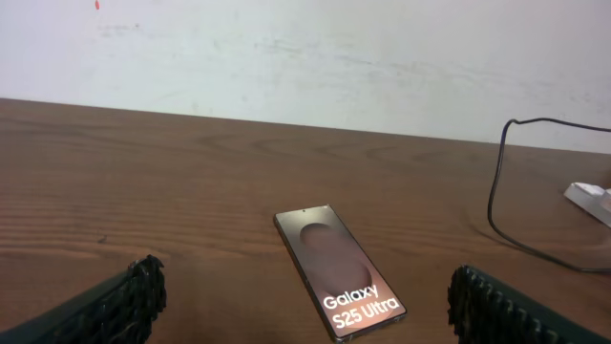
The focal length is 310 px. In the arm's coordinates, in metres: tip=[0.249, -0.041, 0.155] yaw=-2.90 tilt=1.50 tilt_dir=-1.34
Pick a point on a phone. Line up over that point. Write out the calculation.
Phone: at (359, 306)
Spot straight below the gripper: below the picture
Offset right in the picture ≈ 0.076 m
Offset up in the picture ≈ 0.114 m
Picture right, in the arm's axes = (cos(yaw), sin(yaw)) = (cos(-2.90), sin(-2.90)) = (-0.971, -0.239)
Picture up, in the arm's axes = (-sin(yaw), cos(yaw)) = (0.239, -0.971)
Move = offset right × picture right + offset up × picture up = 0.076 × (-0.971, -0.239) + 0.114 × (0.239, -0.971) = (-0.047, -0.129) m
Target = tip + move = (0.249, -0.041) + (-0.047, -0.129) = (0.202, -0.170) m
Length of the move = √((-0.047)² + (-0.129)²) = 0.137 m
Lined up before moving (within 0.02 m)? 0.137 ≥ 0.02, so no
